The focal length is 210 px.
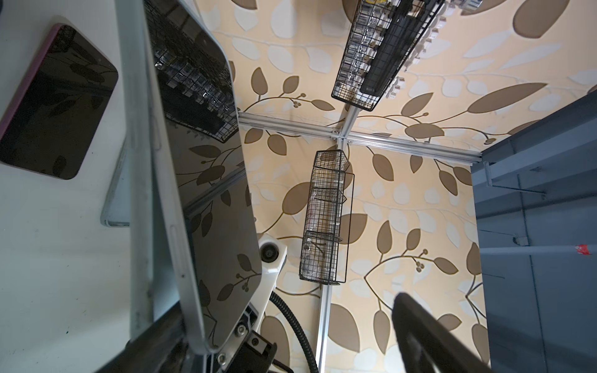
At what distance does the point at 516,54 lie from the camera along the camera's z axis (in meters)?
0.454

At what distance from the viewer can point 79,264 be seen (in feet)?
0.907

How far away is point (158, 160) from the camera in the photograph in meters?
0.072

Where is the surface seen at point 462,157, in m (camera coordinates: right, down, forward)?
(0.641, -0.106, 0.809)

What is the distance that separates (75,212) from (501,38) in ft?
2.587

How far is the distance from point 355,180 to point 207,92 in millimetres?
727

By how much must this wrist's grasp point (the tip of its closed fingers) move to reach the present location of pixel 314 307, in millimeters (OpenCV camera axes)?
(54, 311, 571)

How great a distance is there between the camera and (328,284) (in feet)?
2.027

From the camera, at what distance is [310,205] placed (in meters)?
0.634

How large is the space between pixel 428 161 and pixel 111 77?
941 millimetres

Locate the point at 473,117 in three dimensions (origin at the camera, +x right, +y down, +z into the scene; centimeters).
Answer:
(54.2, -20.1, 64.1)

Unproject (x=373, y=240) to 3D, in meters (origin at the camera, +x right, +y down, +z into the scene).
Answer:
(0.264, 0.176, 0.725)

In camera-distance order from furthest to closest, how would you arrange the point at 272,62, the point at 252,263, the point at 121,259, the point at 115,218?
the point at 272,62 > the point at 121,259 > the point at 115,218 > the point at 252,263

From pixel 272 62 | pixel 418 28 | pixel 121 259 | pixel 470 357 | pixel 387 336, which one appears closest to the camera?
pixel 470 357

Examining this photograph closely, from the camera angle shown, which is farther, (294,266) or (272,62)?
(294,266)

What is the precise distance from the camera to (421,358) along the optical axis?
0.080 m

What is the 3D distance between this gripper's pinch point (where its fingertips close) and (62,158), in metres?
0.309

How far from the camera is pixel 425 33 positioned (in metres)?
0.286

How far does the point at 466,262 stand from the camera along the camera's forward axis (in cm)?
71.7

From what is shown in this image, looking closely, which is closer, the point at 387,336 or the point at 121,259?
the point at 121,259

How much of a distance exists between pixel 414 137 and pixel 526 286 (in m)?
2.841

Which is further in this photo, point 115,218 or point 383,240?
point 383,240

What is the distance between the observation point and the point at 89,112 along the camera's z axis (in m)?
0.252

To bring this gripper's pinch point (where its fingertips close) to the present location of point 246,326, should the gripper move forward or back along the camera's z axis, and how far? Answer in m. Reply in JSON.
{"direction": "forward", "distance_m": 0.069}

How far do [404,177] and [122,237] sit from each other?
33.11 inches

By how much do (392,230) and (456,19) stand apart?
56.1 centimetres

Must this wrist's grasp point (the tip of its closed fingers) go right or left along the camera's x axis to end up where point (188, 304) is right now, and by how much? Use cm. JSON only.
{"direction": "left", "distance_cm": 4.2}
